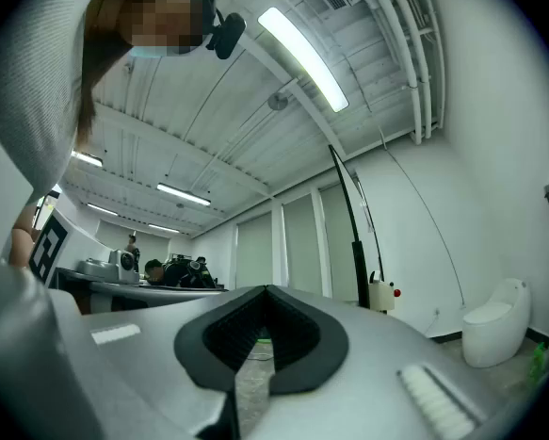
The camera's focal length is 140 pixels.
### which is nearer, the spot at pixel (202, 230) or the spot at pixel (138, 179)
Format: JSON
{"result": "spot at pixel (138, 179)"}

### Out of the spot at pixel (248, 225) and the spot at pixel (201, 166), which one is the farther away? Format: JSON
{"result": "spot at pixel (248, 225)"}

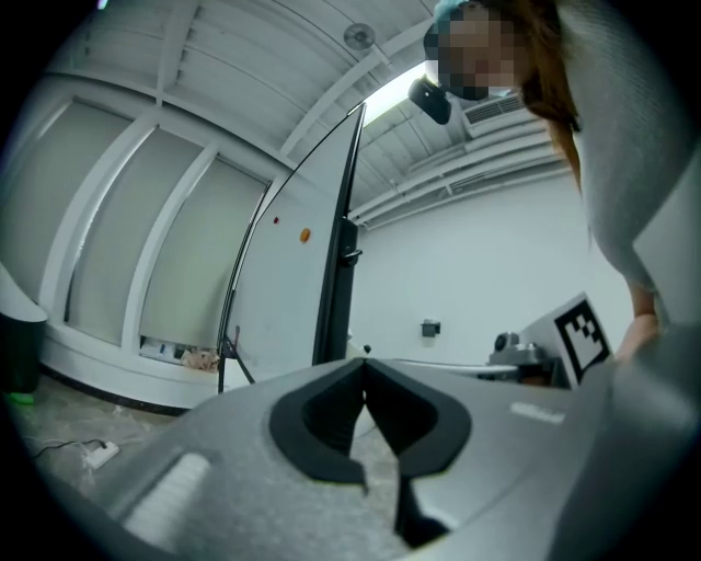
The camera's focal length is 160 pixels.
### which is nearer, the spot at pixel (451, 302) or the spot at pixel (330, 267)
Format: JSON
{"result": "spot at pixel (330, 267)"}

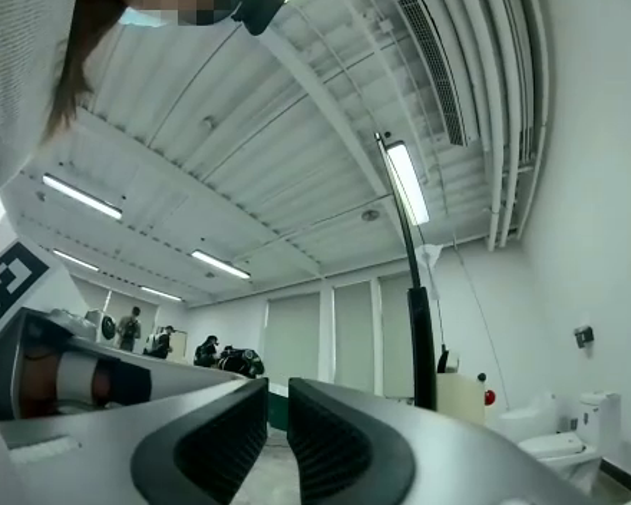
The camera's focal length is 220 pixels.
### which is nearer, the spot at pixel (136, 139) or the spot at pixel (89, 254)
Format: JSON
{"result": "spot at pixel (136, 139)"}

